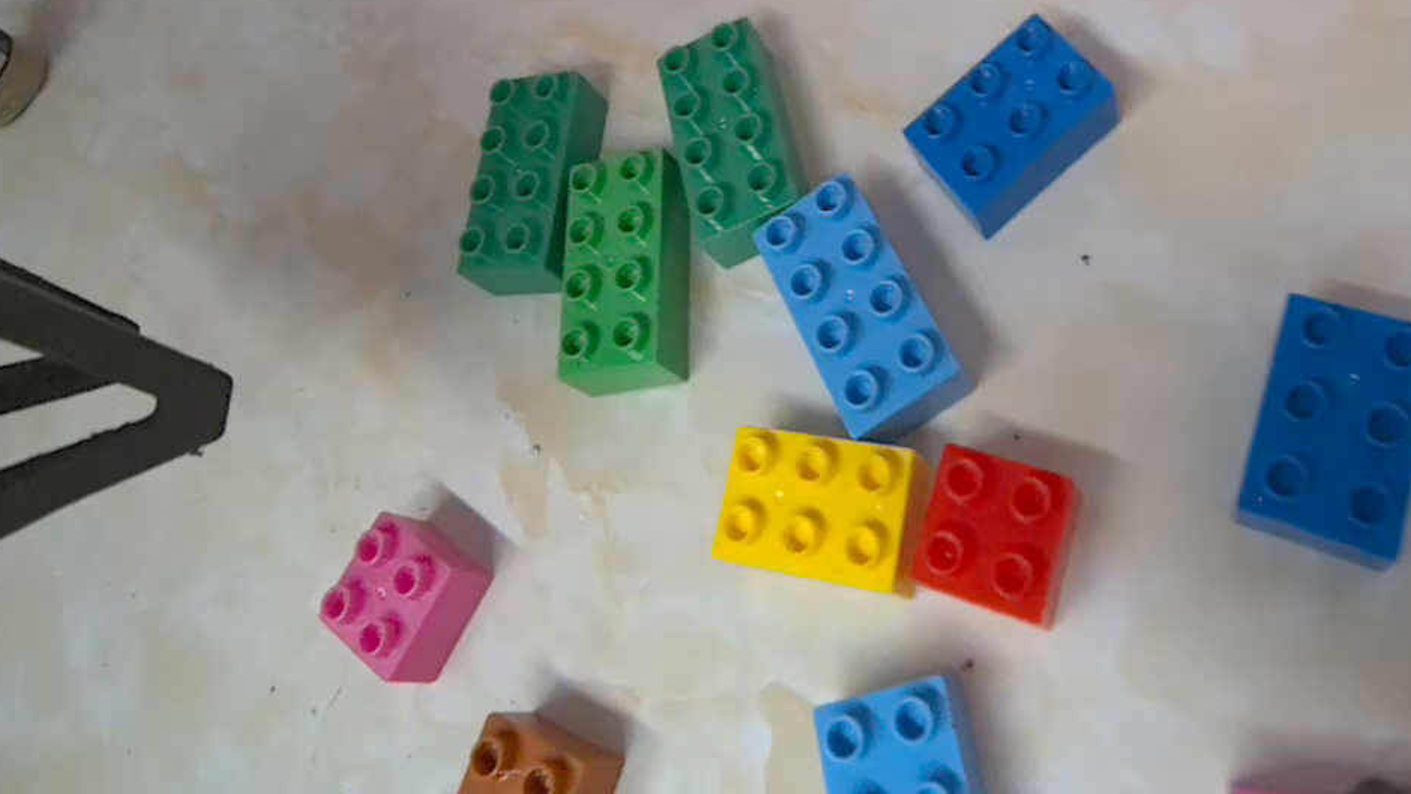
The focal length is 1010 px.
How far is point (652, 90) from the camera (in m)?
0.344
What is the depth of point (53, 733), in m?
0.327
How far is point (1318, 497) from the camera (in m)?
0.216
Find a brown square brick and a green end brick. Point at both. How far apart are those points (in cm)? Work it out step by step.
Brown square brick: pixel (535, 791), depth ≈ 24.6 cm
Green end brick: pixel (544, 110), depth ≈ 32.9 cm
Offset across the image ≈ 17.0 cm
Depth offset = 32.9 - 24.6 = 8.3 cm
Straight-line distance = sqrt(offset across the image^2 + depth offset^2) = sqrt(17.0^2 + 8.3^2) = 18.9 cm
